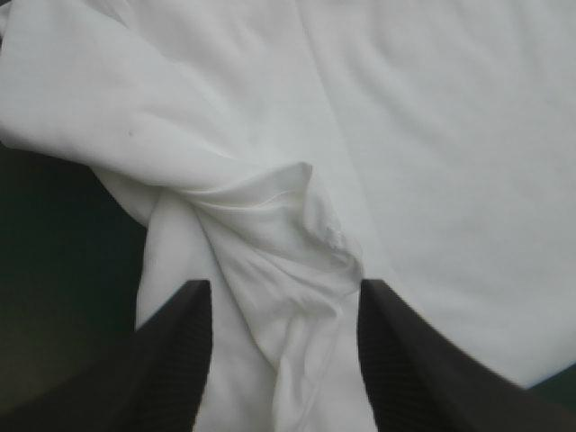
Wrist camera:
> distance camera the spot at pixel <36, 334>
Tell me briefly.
Around 212mm.
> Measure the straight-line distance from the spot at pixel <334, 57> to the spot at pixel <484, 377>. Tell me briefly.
About 210mm.
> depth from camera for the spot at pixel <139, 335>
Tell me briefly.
Roughly 87mm.
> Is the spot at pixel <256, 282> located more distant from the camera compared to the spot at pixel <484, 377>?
yep
